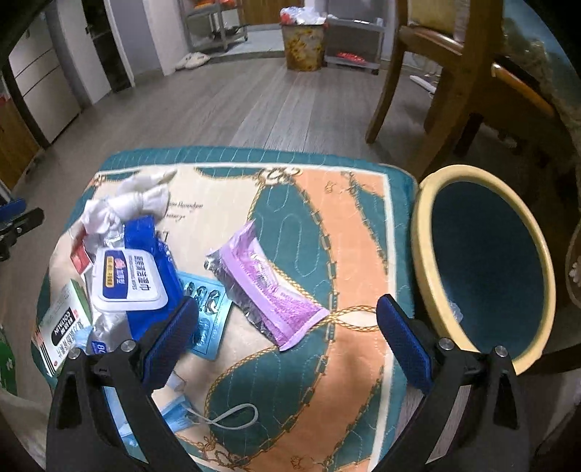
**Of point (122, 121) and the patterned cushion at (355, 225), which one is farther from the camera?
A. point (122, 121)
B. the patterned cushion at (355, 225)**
A. point (122, 121)

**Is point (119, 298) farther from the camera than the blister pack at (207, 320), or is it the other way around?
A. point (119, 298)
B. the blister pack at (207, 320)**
B. the blister pack at (207, 320)

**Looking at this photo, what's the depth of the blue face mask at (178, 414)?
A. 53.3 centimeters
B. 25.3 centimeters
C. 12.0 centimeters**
C. 12.0 centimeters

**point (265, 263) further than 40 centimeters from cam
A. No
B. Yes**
A. No

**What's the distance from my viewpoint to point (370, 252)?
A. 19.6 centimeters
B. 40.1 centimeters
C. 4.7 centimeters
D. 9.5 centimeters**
A. 19.6 centimeters

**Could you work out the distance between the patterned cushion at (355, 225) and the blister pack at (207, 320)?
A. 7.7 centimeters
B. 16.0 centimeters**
B. 16.0 centimeters

